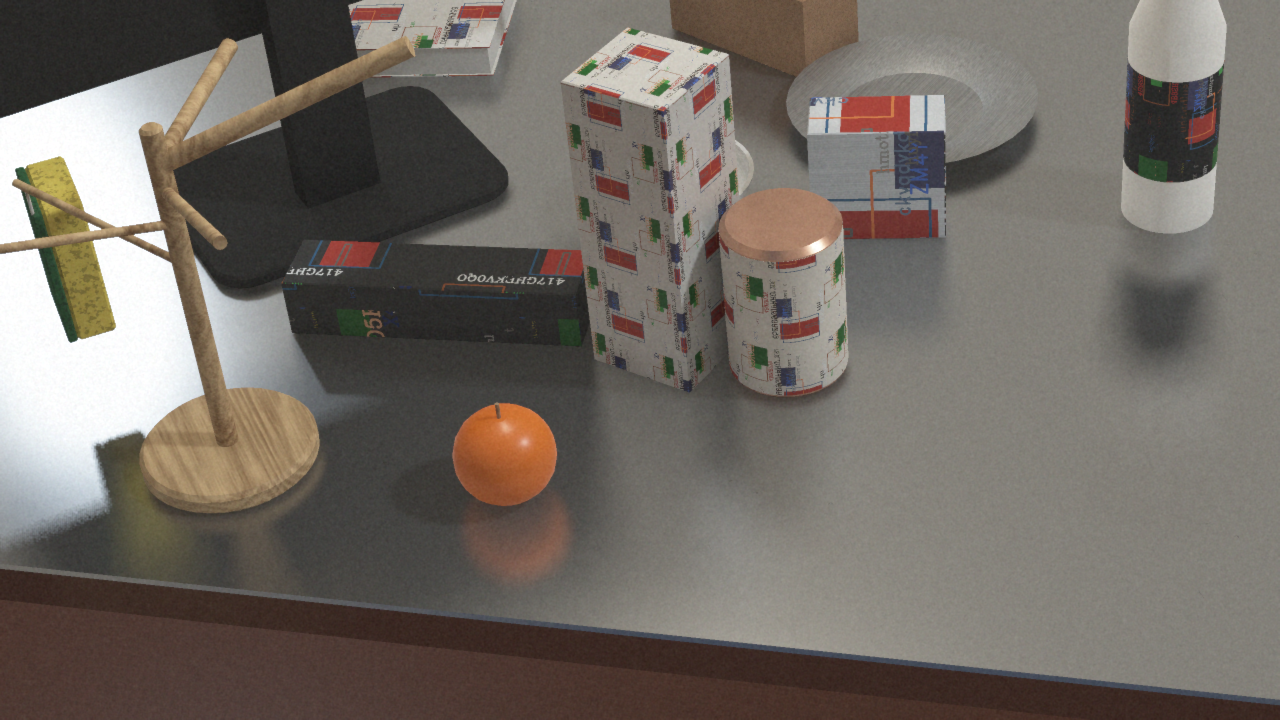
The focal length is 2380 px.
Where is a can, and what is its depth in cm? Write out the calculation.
Location: (784, 292)
Endpoints: (779, 188), (788, 397)
Apparent size = √((788 - 779)² + (397 - 188)²) = 209 px
Physical size ≈ 12.7 cm
Distance from the camera = focal length · physical size / apparent size = 2380 · 12.7 / 209 = 144.6 cm
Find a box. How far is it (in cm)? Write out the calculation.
Location: (438, 292)
Endpoints: (282, 286), (586, 298)
Apparent size = √((586 - 282)² + (298 - 286)²) = 304 px
Physical size ≈ 19.8 cm
Distance from the camera = focal length · physical size / apparent size = 2380 · 19.8 / 304 = 155.0 cm
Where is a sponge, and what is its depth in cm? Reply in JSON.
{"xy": [71, 261], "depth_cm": 144.4}
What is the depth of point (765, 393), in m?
1.456
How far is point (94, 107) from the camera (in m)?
1.808
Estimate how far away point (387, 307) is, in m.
1.527
